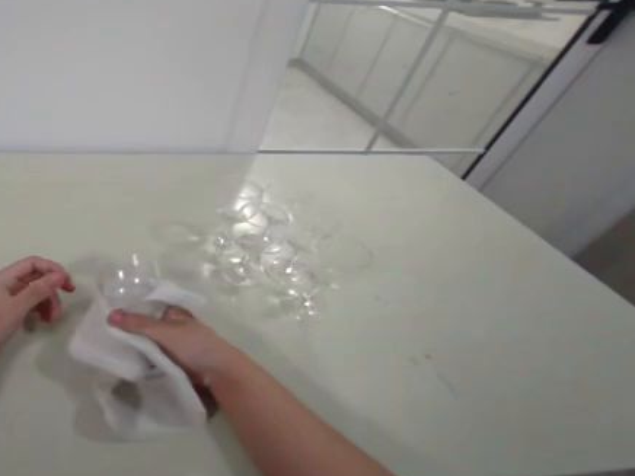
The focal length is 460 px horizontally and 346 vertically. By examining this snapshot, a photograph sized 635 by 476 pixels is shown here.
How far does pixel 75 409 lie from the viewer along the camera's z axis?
1.373 ft

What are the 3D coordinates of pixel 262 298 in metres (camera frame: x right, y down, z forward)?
(-0.069, 0.094, 0.601)

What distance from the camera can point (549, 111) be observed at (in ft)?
4.370

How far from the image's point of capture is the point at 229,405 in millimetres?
455

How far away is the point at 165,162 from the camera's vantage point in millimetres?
725

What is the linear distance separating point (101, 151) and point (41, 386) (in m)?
0.488

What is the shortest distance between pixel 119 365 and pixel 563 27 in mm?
2291

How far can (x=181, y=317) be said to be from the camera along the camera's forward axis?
1.467ft

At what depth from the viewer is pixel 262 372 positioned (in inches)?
18.47

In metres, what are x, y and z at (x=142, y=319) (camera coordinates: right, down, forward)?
(-0.153, 0.099, 0.418)

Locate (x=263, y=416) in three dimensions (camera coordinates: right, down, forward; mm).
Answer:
(-54, 193, 453)

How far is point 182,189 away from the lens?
0.682 metres

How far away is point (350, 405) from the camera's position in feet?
1.748

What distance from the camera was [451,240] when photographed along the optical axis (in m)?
0.816
